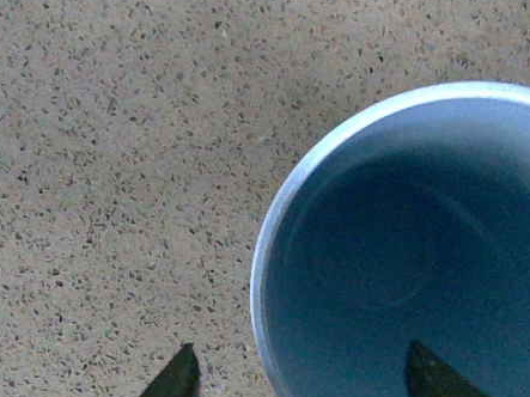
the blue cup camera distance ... 7 inches
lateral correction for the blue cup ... Right
